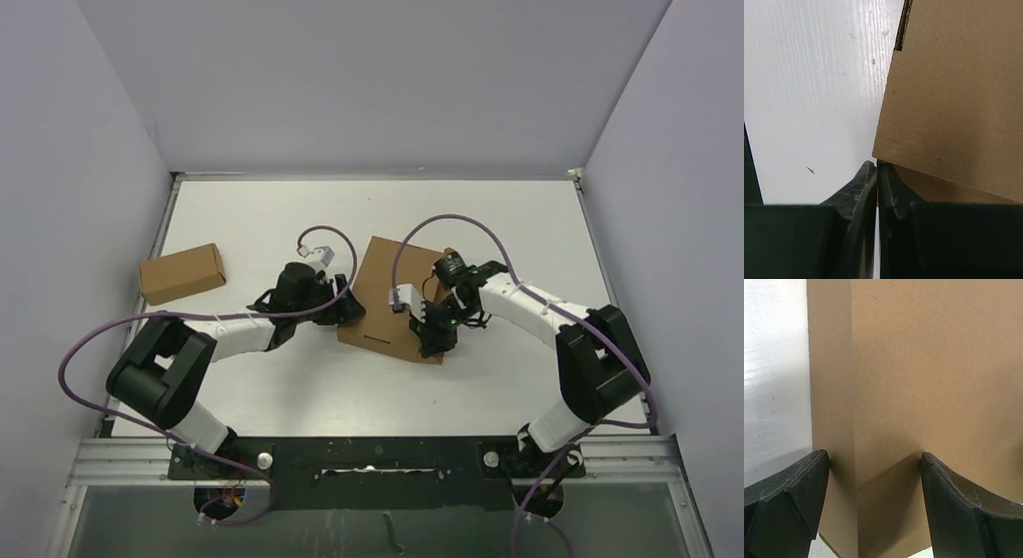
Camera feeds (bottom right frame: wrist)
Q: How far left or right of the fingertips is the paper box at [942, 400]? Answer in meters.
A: Right: 0.043 meters.
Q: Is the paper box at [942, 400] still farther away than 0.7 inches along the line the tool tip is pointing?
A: Yes.
